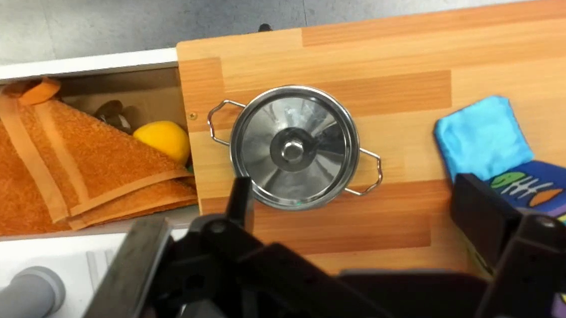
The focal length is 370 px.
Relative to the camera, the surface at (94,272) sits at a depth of 37.0 cm.
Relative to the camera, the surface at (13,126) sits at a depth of 36.2 cm.
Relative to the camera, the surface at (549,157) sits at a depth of 31.0 cm.
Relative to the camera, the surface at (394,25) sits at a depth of 29.8 cm.
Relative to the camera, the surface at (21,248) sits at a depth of 37.1 cm.
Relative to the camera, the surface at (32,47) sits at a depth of 91.6 cm.
